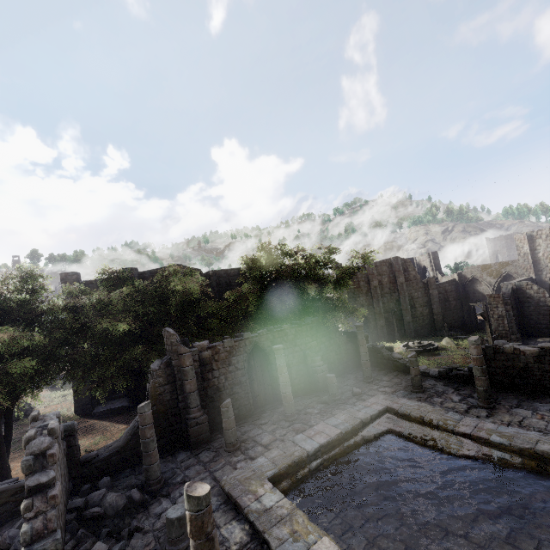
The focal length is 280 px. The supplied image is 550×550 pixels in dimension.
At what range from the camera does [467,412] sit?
1311 cm

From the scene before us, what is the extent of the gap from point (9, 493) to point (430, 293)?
47.0 meters

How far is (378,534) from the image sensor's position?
7.84 meters

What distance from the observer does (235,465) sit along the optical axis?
38.3ft

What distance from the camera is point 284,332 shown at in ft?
61.2

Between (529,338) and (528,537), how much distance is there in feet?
101

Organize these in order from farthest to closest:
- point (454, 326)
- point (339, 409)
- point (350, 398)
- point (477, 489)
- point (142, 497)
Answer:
point (454, 326) → point (350, 398) → point (339, 409) → point (142, 497) → point (477, 489)

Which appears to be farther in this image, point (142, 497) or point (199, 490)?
point (142, 497)

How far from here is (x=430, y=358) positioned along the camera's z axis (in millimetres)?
28047

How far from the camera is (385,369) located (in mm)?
20703

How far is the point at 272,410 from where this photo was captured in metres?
16.6

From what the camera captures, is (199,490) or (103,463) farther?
(103,463)

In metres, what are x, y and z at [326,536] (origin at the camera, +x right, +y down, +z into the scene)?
(1.39, 6.99, 7.34)

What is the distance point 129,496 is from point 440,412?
1355cm

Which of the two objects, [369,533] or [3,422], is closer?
[369,533]

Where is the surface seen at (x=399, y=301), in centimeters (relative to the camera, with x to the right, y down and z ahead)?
(1902, 402, 4212)

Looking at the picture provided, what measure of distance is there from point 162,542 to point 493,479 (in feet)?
35.5

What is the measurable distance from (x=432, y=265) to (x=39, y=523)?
53751mm

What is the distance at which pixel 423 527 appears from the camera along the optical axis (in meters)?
7.86

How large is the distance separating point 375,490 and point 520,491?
4.29 meters

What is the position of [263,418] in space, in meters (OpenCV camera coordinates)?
(-0.66, 8.18, 15.72)

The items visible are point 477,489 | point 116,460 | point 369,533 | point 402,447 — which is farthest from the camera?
point 116,460

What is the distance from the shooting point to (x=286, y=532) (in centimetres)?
768
